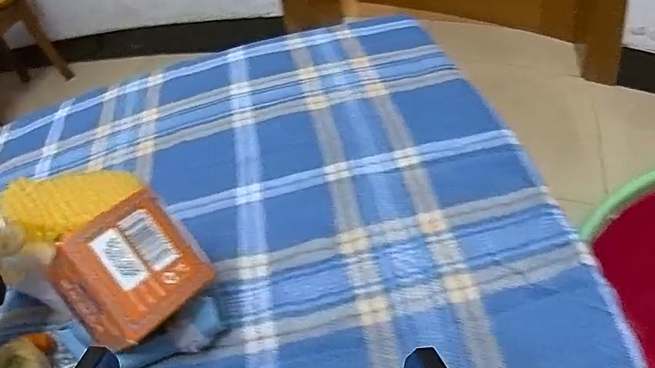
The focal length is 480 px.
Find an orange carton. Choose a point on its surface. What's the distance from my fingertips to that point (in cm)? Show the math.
Where the fingertips would meet: pixel (269, 361), depth ≈ 12.9 cm
Orange carton: pixel (129, 266), depth ≈ 16.1 cm
Forward = object depth - fingertip depth = 16.1 - 12.9 = 3.2 cm
Right of the fingertips ≈ -4.9 cm
Down from the fingertips ≈ -2.4 cm
Distance = √(forward² + right² + down²) = √(3.2² + (-4.9)² + (-2.4)²) = 6.3 cm
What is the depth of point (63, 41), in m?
1.760
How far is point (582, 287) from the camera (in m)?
0.167
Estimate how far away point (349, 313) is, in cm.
19.0
